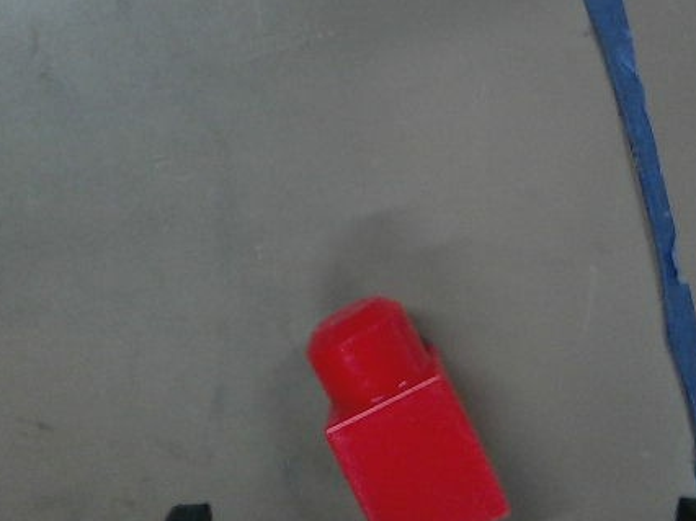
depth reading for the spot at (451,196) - 19.7 cm
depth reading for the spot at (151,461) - 21.0 cm
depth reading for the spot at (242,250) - 20.2 cm
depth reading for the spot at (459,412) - 17.4 cm
